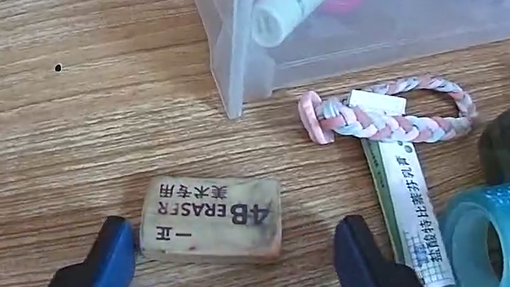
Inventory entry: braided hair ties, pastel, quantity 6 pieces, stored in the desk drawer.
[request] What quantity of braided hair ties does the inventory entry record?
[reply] 6 pieces
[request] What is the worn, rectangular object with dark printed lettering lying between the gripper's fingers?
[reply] A 4B eraser
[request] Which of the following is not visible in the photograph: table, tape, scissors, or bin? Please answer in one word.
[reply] Scissors
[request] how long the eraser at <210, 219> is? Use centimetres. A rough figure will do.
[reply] 4 cm
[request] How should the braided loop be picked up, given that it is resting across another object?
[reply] Grasp the braid gently and lift it straight up so that the tube beneath it is not dragged along.
